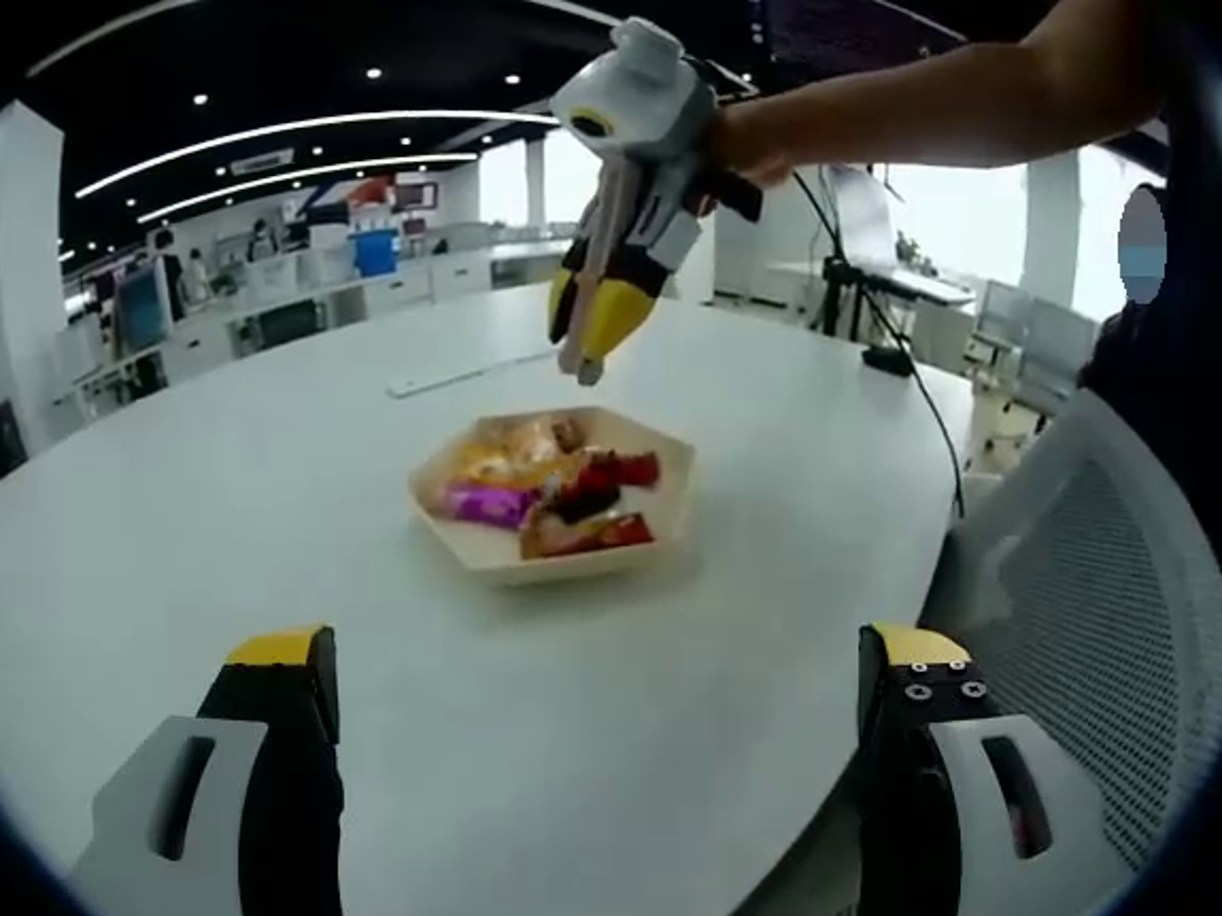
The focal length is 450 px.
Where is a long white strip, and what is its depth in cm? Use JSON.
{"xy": [419, 158], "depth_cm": 521.6}
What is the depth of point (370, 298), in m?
2.14
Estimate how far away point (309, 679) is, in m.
0.07
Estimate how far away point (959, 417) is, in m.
0.46
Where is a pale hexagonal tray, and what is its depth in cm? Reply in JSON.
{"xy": [489, 551], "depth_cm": 28.0}
